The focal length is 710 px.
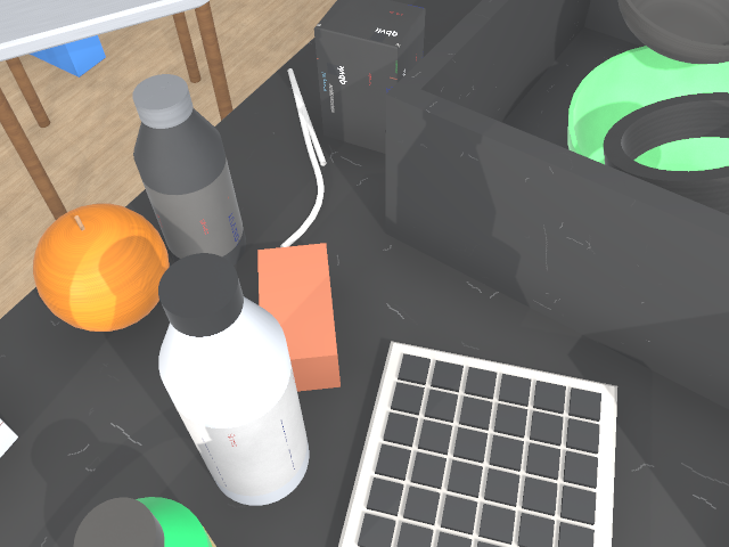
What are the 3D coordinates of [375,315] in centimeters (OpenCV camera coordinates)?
(0.7, 2.6, 44.8)

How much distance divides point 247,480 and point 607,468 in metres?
0.18

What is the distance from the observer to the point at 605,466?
1.221ft

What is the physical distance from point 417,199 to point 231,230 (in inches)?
4.74

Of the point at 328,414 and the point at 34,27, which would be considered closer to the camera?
the point at 328,414

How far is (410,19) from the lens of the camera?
1.551ft

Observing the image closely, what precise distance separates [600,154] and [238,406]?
33.3cm

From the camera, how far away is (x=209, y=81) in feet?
5.79

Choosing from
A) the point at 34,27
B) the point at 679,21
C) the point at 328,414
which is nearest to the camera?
the point at 328,414

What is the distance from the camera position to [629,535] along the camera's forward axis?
0.36 m

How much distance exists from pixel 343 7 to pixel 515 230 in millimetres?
202

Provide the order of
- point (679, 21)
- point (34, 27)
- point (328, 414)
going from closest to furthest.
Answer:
point (328, 414)
point (679, 21)
point (34, 27)

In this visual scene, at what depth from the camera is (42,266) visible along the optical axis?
39.9cm

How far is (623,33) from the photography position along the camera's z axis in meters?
0.60

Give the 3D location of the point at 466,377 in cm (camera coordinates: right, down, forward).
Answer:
(5.8, 5.9, 40.5)

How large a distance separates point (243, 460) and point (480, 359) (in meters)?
0.15

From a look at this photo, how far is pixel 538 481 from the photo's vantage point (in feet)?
1.20

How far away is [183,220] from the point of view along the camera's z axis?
0.42 metres

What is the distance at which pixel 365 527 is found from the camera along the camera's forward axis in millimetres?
353

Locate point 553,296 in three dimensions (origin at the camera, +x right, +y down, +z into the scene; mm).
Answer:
(113, 14, 428)

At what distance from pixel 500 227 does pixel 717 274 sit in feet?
0.38

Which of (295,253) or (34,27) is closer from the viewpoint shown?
(295,253)
